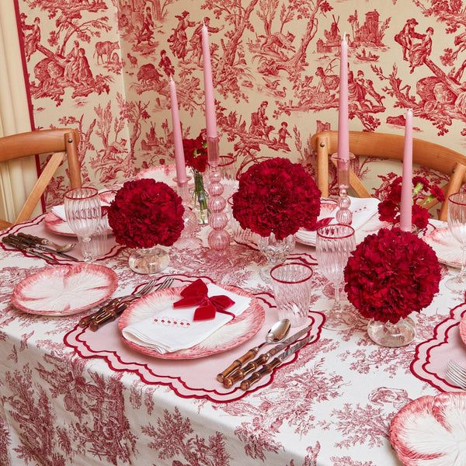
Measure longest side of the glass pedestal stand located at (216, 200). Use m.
My estimate is 0.25 meters.
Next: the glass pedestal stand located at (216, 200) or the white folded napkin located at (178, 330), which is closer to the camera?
It's the white folded napkin.
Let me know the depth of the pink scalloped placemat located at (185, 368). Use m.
The pink scalloped placemat located at (185, 368) sits about 1.89 meters away.
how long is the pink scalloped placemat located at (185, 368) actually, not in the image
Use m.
I'd put the pink scalloped placemat located at (185, 368) at 0.44 meters.
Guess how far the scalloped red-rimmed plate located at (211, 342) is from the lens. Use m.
It's about 1.94 meters away.
